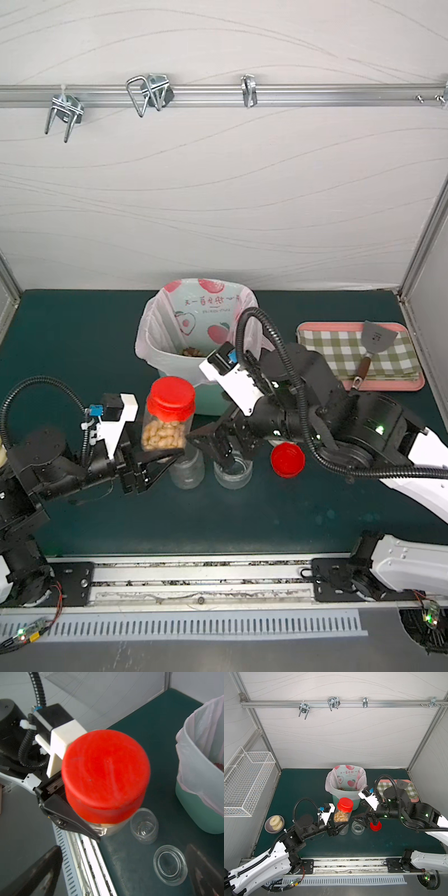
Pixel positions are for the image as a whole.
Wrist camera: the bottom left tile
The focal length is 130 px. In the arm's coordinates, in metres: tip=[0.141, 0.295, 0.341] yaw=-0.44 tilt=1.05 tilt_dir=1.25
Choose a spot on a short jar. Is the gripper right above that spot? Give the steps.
Short jar: at (170, 864)
Where the gripper would land: (146, 865)
Offset right in the image ≈ 0.068 m
Offset up in the image ≈ 0.000 m
Image right, in the arm's axes = (cos(yaw), sin(yaw)) = (cos(-0.44), sin(-0.44)) = (0.905, -0.426)
Image up, in the arm's axes = (-sin(yaw), cos(yaw)) = (0.426, 0.905)
Move = offset right * image right + offset up * image up = 0.068 * (0.905, -0.426) + 0.000 * (0.426, 0.905) = (0.062, -0.029) m
New position = tip + move = (0.141, 0.295) + (0.062, -0.029) = (0.203, 0.266) m
Distance to move = sqrt(0.062^2 + (-0.029)^2) = 0.068 m
Lined up (within 0.02 m)? 0.068 >= 0.02, so no
